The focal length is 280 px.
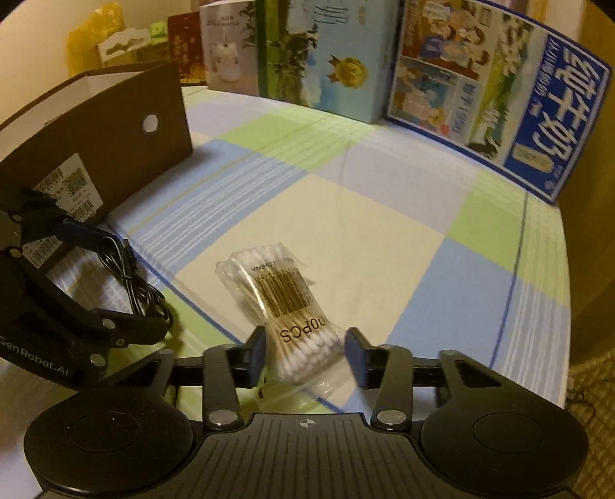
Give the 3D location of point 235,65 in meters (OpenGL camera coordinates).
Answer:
(-0.124, 0.351, -0.401)

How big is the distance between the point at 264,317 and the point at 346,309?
71 millimetres

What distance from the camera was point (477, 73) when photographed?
0.251 meters

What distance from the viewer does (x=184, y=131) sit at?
27.8 cm

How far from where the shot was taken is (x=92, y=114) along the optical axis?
17.3cm

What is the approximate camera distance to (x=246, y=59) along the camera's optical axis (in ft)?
1.260

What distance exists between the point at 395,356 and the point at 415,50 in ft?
1.272

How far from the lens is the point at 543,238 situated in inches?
9.53

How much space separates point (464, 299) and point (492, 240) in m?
0.087

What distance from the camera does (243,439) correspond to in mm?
50

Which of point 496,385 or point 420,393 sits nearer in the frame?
point 496,385

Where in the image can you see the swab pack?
[284,303]

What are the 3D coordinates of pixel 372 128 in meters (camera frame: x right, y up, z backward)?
(0.092, 0.192, -0.362)

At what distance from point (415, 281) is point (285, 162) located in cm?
18.6

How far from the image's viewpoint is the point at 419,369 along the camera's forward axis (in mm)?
85

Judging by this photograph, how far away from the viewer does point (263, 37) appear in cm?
33.7

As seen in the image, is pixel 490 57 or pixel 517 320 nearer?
pixel 517 320

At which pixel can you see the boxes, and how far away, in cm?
[499,96], 25.1 cm

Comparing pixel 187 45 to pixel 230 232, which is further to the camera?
pixel 187 45
